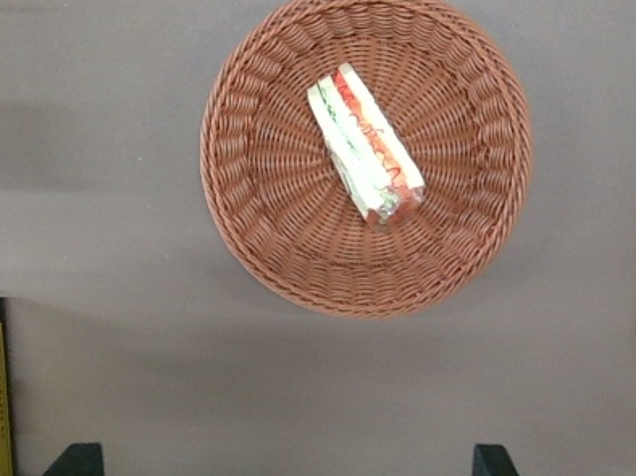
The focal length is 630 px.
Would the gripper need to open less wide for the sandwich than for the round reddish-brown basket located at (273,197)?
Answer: yes
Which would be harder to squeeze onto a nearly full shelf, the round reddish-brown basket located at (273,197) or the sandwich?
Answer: the round reddish-brown basket
